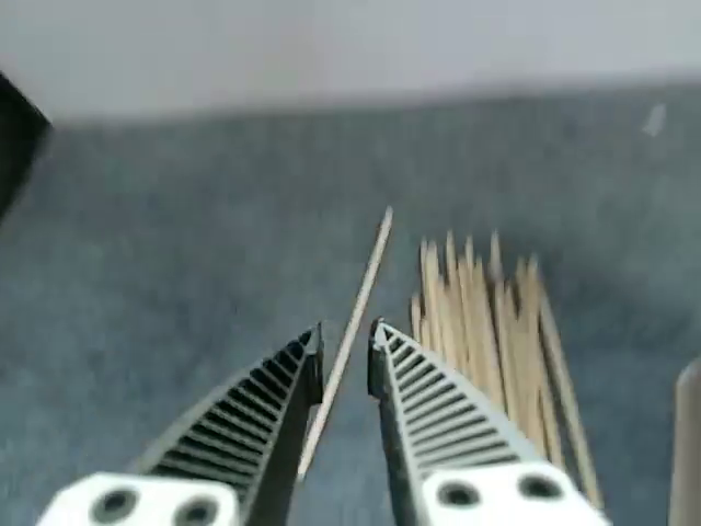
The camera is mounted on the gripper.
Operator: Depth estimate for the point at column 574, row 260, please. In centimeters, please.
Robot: 34.7 cm
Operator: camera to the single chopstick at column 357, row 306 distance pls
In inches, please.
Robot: 13.6 in
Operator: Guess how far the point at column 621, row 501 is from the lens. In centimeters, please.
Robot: 27.0 cm
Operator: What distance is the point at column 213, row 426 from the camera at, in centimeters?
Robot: 9.2 cm
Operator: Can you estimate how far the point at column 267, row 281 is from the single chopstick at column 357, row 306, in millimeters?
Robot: 70 mm
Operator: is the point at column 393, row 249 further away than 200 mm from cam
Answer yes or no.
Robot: Yes
